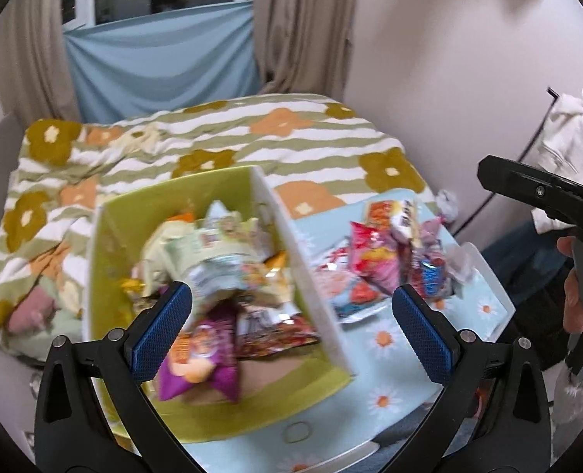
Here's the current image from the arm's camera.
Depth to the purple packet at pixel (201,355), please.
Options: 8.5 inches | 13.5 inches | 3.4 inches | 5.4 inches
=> 8.5 inches
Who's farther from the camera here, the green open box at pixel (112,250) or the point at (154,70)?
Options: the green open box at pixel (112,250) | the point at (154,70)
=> the point at (154,70)
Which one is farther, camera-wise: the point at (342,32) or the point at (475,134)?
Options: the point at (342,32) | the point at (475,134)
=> the point at (342,32)
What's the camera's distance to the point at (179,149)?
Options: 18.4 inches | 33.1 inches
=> 33.1 inches
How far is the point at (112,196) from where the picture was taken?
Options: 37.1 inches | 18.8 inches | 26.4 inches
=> 26.4 inches
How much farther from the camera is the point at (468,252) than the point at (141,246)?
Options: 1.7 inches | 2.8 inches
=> 2.8 inches
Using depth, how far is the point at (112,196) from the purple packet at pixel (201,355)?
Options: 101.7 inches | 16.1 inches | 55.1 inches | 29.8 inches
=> 29.8 inches
